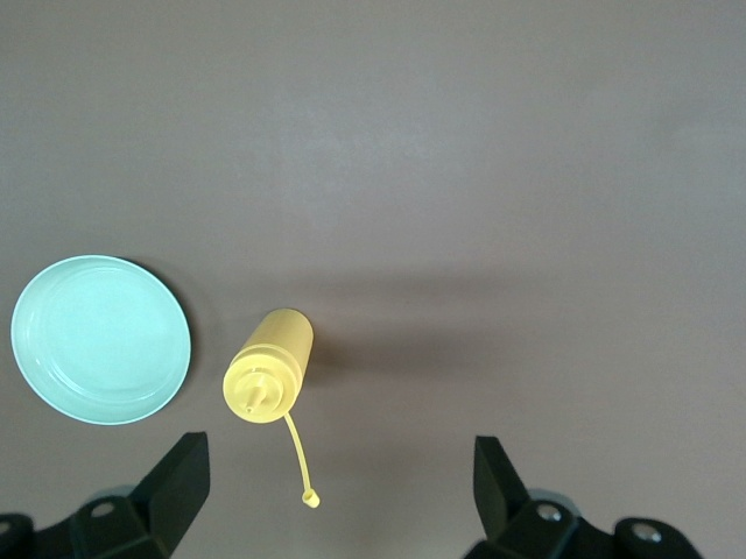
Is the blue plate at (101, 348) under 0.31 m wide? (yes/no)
yes
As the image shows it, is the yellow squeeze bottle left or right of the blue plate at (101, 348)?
right
